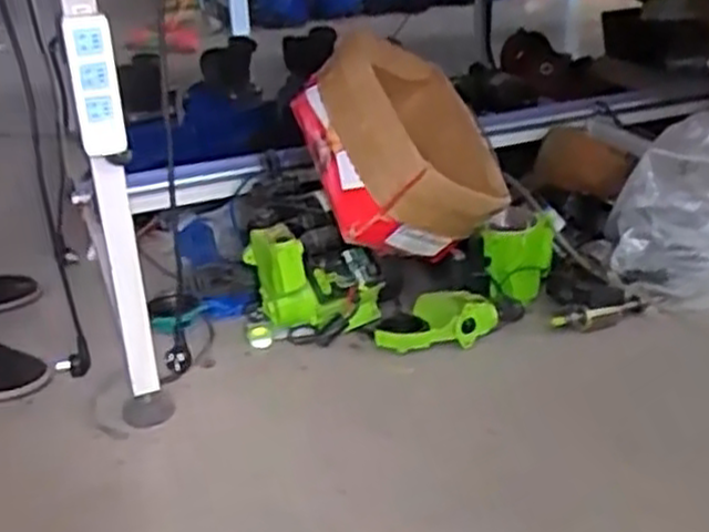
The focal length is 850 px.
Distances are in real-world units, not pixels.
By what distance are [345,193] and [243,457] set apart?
0.435m

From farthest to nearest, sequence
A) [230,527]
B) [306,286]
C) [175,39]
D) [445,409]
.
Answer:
[175,39] → [306,286] → [445,409] → [230,527]

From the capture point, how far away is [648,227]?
148.0 centimetres

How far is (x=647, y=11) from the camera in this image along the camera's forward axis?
2.007 m

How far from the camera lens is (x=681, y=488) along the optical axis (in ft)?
3.589

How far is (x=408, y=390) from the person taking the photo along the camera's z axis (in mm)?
1303

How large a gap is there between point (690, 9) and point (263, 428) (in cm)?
142.5

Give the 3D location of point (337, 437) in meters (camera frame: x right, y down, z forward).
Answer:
(-0.025, 0.252, 1.247)

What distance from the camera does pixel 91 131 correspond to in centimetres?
103.5

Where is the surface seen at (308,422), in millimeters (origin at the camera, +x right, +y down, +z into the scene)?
(-69, 237, 1280)

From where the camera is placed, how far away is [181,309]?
4.982 ft

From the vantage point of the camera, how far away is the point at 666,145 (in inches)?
59.52

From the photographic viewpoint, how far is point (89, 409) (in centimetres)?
130.4

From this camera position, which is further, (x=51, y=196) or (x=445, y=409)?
(x=51, y=196)

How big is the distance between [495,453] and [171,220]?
0.881 m

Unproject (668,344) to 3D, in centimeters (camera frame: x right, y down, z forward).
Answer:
(50.2, 12.5, 135.0)

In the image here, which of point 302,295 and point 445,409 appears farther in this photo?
point 302,295

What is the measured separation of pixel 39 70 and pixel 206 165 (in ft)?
1.899

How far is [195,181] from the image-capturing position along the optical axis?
64.61 inches

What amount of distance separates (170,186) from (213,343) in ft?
1.167

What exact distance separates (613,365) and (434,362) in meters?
0.278

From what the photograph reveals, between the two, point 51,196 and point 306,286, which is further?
point 51,196

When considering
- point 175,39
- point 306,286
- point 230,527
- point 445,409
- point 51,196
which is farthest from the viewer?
point 175,39
